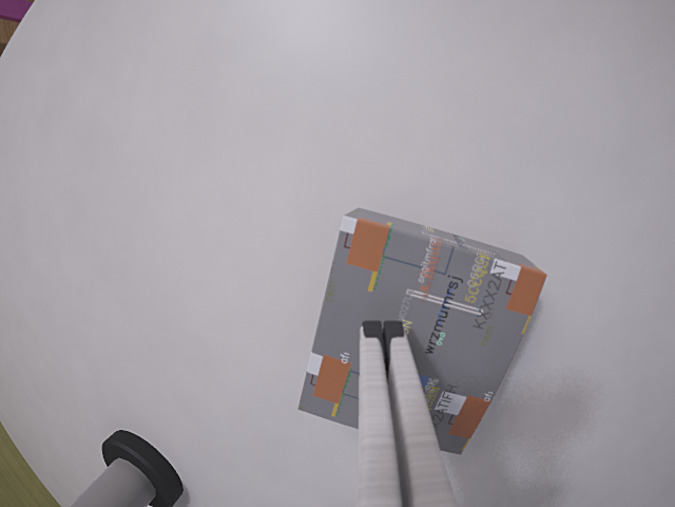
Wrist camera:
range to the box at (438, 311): 13.2 centimeters
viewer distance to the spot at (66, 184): 21.2 centimeters
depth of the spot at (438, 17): 13.9 centimeters
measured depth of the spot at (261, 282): 18.8 centimeters
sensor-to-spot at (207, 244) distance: 19.1 centimeters
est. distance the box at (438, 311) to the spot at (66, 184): 27.1 centimeters
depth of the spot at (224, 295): 19.6 centimeters
